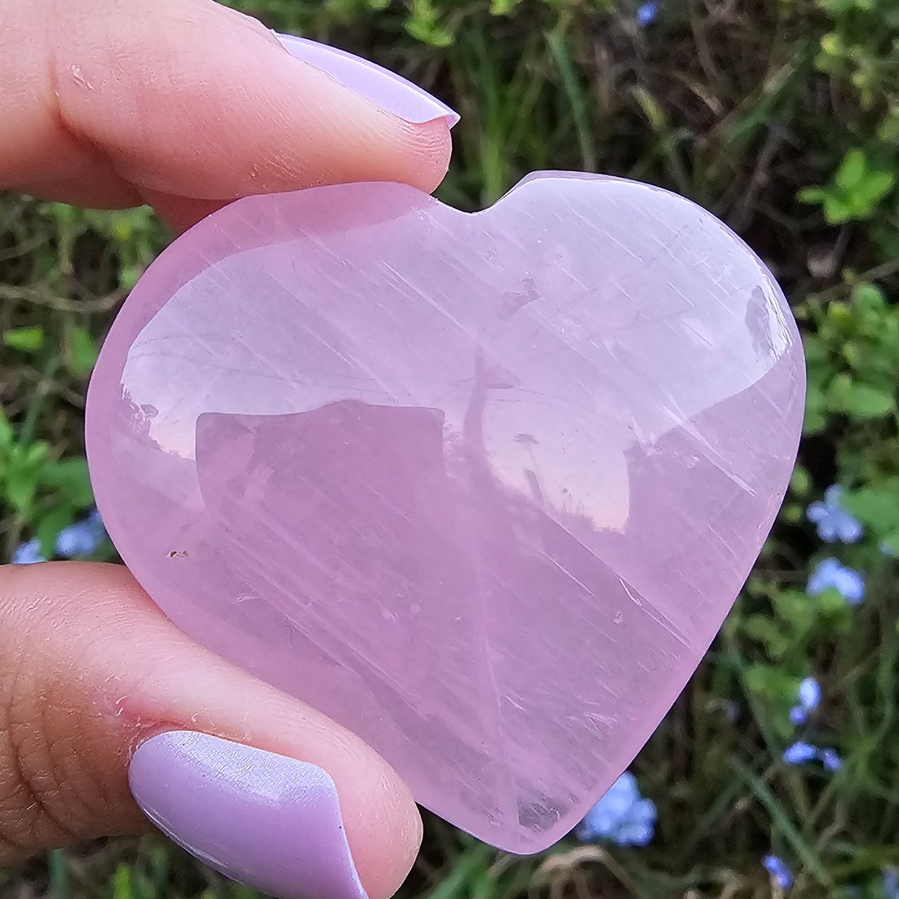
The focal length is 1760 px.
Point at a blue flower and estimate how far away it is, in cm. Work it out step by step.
Pixel: (620, 815)
Endpoints: (580, 838), (649, 800)
Size in the image = sqrt((649 - 580)^2 + (838 - 800)^2) = 79 px
True size: about 1.7 cm
Depth = focal length * true size / size in the image = 1760 * 1.7 / 79 = 37.9 cm
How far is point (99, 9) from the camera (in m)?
0.324
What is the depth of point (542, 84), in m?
0.434
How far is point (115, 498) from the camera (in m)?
0.307
